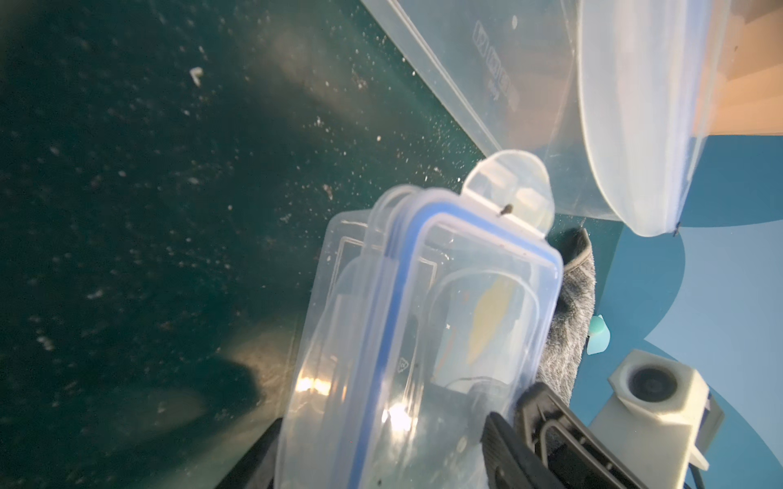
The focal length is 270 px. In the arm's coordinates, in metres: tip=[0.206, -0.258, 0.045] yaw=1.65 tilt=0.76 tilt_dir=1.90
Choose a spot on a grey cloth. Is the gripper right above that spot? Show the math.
Grey cloth: at (567, 338)
Spot straight below the gripper: (332, 370)
Offset right in the image ~ 0.248 m
Offset up in the image ~ -0.071 m (measured in the arm's xy plane; from this camera angle, the point appears above the landing spot)
Image right, in the arm's axes = (cos(yaw), sin(yaw)) = (cos(1.65), sin(1.65)) = (-0.079, 0.997)
Image up, in the arm's axes = (-sin(yaw), cos(yaw)) = (-0.997, -0.079)
Move = offset right * image right + offset up * image up = 0.248 * (-0.079, 0.997) + (-0.071) * (-0.997, -0.079) = (0.051, 0.253) m
New position = tip + move = (0.206, -0.258) + (0.051, 0.253) = (0.257, -0.005) m
Distance to move = sqrt(0.051**2 + 0.253**2) = 0.258 m
Lined up (within 0.02 m)? 0.258 >= 0.02, so no
